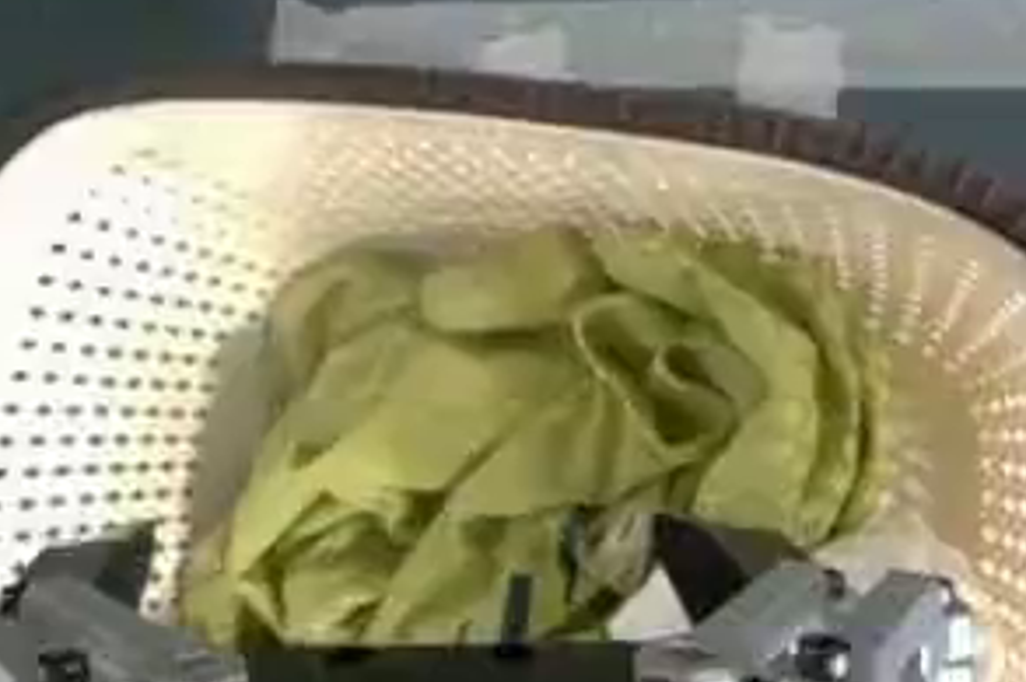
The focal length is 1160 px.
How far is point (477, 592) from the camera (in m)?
0.364
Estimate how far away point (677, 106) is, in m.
0.255
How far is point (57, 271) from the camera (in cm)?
37.5
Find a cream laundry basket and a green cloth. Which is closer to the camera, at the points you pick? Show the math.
Cream laundry basket: at (992, 389), depth ≈ 30.7 cm
Green cloth: at (537, 424), depth ≈ 36.3 cm
Depths: 30.7 < 36.3
Answer: cream laundry basket
